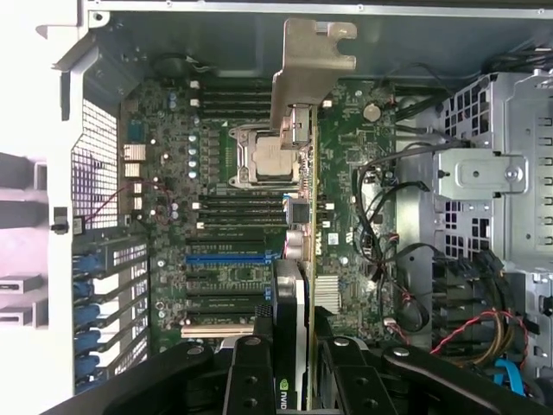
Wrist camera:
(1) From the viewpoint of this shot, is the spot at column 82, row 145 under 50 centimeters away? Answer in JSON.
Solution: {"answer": true}
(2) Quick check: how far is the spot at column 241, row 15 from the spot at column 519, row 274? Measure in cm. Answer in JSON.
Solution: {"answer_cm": 33.7}
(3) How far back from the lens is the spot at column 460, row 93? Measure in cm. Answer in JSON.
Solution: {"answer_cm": 37.4}
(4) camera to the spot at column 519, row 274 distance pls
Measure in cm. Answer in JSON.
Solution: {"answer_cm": 32.0}
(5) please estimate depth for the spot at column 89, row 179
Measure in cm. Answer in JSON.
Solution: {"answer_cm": 29.3}
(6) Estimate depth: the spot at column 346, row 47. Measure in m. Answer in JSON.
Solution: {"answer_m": 0.313}
